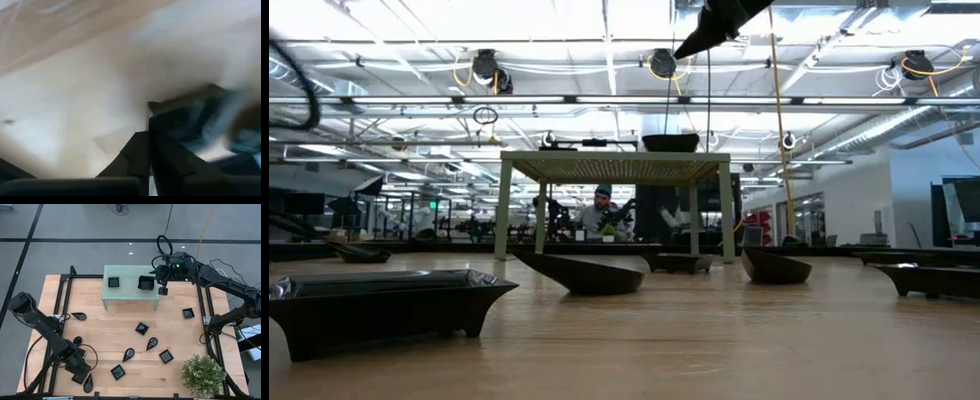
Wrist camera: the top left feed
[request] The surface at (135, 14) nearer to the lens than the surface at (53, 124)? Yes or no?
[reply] Yes.
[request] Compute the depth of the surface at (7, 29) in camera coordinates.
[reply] 9.1 cm.
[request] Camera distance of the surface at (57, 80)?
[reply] 11.3 cm.
